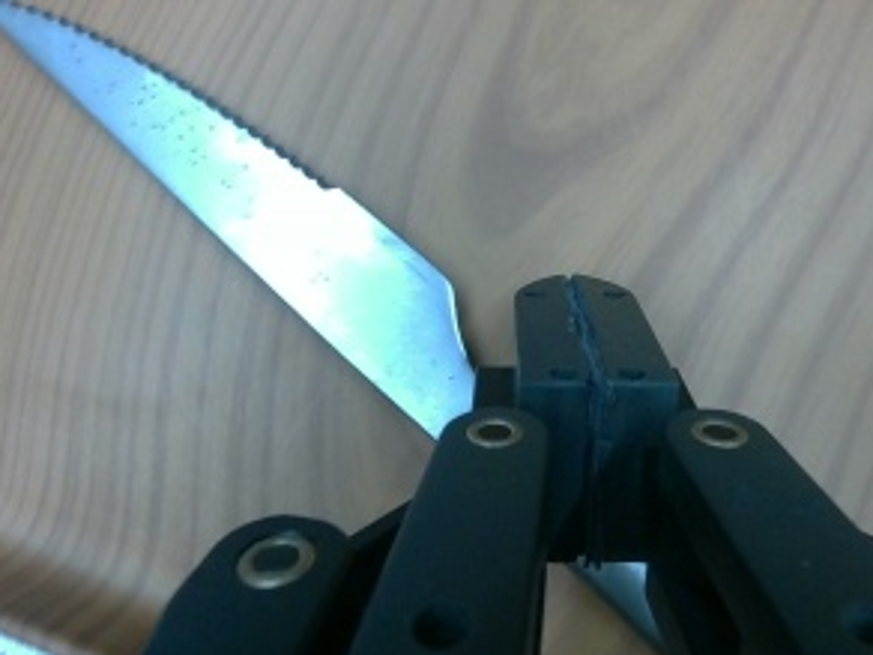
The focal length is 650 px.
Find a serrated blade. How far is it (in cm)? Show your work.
Location: (363, 288)
Opposite edges: (206, 223), (275, 149)
Span in pixels = sqrt((275 - 206)^2 + (223 - 149)^2) = 101 px
Physical span: about 1.8 cm
Distance = focal length * physical span / span in pixels = 650 * 1.8 / 101 = 11.6 cm
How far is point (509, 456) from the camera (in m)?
0.07
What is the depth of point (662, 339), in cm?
11.0
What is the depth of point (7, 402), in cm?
11.1
